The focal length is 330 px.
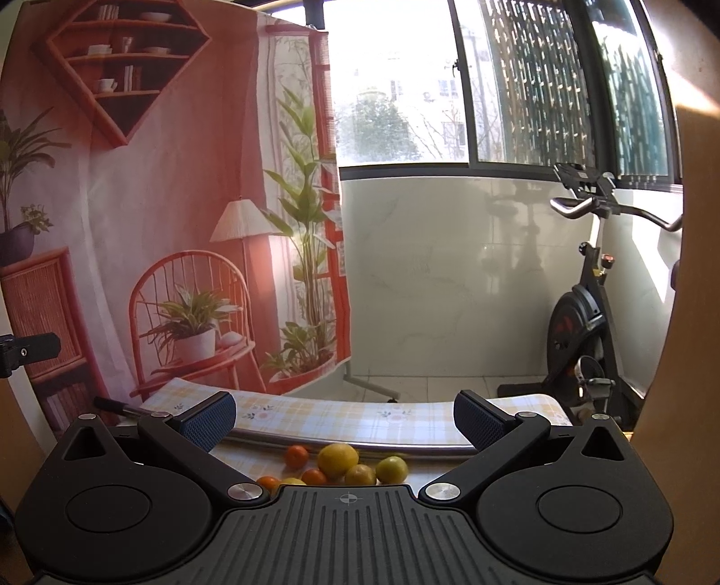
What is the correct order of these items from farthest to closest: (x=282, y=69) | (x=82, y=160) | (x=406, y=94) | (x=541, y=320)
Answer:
(x=541, y=320) > (x=406, y=94) > (x=282, y=69) > (x=82, y=160)

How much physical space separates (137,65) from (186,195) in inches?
17.65

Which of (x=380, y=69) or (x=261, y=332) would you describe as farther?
(x=380, y=69)

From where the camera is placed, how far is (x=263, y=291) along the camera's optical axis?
1.11 metres

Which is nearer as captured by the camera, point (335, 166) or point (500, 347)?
point (335, 166)

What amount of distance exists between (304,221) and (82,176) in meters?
0.79

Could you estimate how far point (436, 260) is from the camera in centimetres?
147.6

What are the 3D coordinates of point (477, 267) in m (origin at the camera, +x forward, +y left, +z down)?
(1.454, -0.603, -0.216)

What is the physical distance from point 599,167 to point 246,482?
1915 millimetres

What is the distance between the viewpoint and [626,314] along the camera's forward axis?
0.98 m

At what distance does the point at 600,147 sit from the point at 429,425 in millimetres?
1661

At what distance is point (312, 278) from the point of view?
128.0 cm

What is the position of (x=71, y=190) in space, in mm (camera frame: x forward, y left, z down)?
(579, 678, -309)

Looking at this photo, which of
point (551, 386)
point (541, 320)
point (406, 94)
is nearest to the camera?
point (551, 386)

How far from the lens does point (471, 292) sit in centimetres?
149.3

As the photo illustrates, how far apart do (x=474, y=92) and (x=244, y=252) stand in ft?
4.38

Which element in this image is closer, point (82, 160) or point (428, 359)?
point (82, 160)

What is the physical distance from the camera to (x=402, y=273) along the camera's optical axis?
59.79 inches

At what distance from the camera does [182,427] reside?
0.09 m

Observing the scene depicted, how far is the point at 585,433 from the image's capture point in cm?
6.8

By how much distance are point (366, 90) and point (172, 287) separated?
4.187 feet

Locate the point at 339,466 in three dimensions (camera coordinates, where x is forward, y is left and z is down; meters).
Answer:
(0.462, 0.009, 0.223)

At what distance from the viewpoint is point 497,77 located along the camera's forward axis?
127.5 cm
